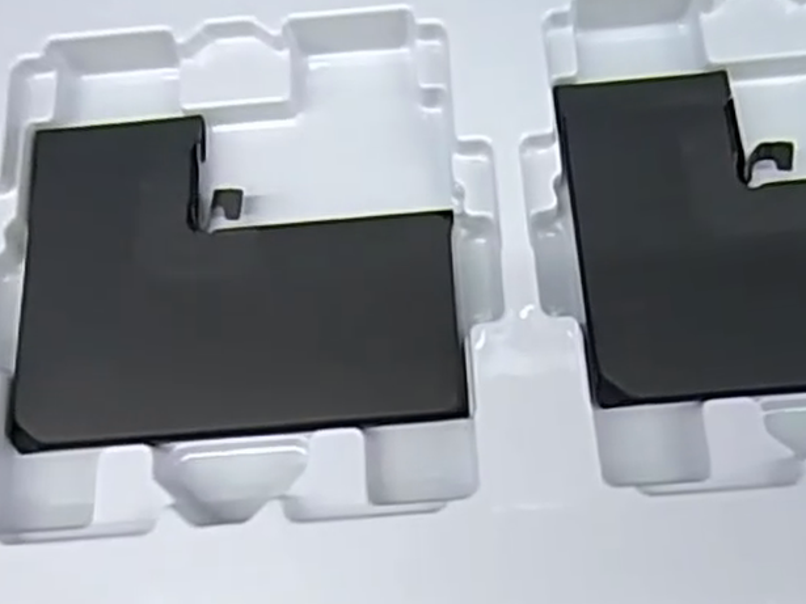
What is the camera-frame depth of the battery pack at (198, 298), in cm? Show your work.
Opposite edges: (23, 284), (454, 284)
Actual size across the line of sight: about 7.9 cm
Apparent size = 454 - 23 = 431 px
Focal length: about 900 px
Depth = focal length * actual size / apparent size = 900 * 7.9 / 431 = 16.5 cm
